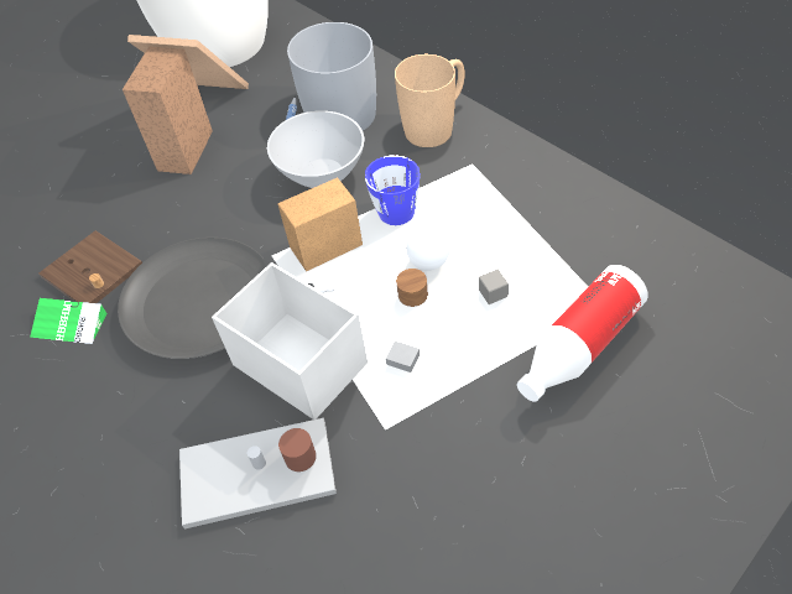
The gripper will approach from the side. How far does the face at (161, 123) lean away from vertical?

~0 degrees.

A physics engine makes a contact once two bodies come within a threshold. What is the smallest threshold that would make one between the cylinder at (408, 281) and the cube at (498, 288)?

~7 centimeters.

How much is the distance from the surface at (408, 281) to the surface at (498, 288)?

~11 centimeters.

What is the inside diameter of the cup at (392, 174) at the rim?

~7 centimeters.

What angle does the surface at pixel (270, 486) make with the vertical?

~90 degrees.

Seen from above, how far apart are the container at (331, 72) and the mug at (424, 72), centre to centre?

~14 centimeters.

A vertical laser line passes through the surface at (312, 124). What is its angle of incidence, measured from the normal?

~65 degrees.

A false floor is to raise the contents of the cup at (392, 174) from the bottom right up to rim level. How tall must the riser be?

~7 centimeters.

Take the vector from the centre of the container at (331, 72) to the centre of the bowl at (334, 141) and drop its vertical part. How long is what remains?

~14 centimeters.

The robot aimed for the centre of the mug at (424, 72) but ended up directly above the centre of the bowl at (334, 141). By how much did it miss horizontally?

~18 centimeters.

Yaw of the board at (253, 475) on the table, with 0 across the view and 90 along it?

~11 degrees.

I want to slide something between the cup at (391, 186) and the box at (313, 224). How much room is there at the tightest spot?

~3 centimeters.

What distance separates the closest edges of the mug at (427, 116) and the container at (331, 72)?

~4 centimeters.

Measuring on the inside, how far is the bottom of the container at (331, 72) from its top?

~12 centimeters.

